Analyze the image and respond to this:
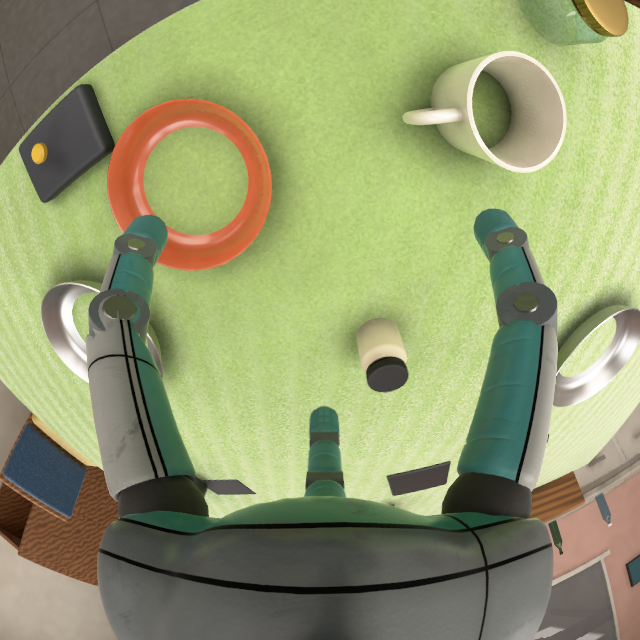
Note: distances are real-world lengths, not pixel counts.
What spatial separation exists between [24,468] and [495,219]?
6.413ft

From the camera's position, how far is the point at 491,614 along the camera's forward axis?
21mm

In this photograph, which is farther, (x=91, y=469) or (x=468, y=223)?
(x=91, y=469)

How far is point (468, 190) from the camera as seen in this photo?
0.880 feet

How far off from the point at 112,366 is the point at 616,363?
2.592 ft

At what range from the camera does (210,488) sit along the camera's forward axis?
29.16 inches

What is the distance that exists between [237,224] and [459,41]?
29.2 cm

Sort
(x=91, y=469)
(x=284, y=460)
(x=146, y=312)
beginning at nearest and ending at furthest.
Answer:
(x=146, y=312), (x=284, y=460), (x=91, y=469)

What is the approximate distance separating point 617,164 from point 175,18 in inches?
21.11

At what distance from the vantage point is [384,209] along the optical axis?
0.934 feet

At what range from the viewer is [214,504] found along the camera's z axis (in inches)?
33.54

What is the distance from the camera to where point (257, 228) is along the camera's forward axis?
265mm

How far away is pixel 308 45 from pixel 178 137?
0.486 feet

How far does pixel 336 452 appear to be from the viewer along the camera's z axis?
5.84 inches

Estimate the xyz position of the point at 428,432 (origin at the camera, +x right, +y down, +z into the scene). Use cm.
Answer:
(21.9, 22.7, 55.1)

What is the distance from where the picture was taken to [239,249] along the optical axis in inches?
10.96

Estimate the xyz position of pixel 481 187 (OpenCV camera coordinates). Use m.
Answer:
(0.170, -0.140, 0.265)

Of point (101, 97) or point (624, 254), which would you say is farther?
point (624, 254)

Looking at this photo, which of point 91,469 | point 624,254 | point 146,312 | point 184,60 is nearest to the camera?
point 146,312

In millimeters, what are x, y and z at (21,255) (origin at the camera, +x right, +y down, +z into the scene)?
(-447, -97, 285)

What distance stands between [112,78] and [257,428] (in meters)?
0.566

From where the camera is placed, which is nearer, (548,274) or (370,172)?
(370,172)

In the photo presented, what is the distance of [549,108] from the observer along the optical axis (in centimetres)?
15.7
